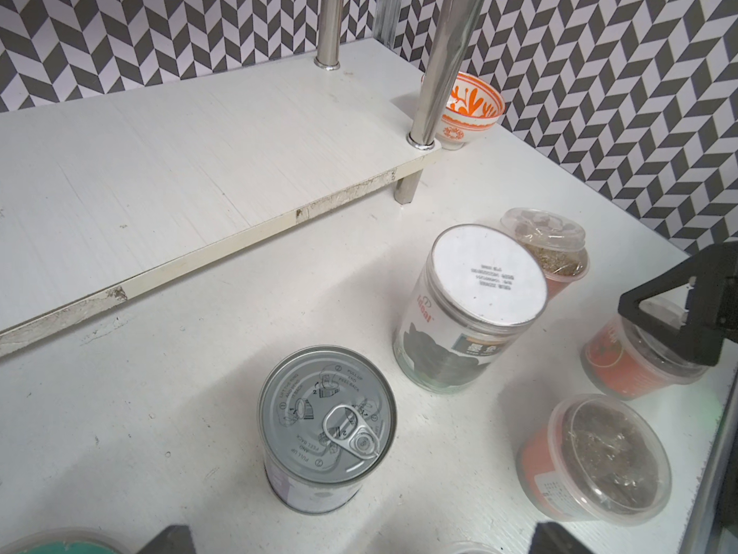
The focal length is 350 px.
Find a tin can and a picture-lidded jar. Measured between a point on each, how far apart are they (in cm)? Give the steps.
Tin can: at (327, 402), depth ≈ 19.1 cm
Picture-lidded jar: at (478, 301), depth ≈ 22.3 cm
Difference across the image ≈ 10.8 cm
Depth difference = 22.3 - 19.1 = 3.2 cm
Straight-line distance = sqrt(difference across the image^2 + depth difference^2) = sqrt(10.8^2 + 3.2^2) = 11.3 cm
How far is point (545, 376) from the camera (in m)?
0.324
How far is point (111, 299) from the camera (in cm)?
22.5
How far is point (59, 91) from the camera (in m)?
0.395
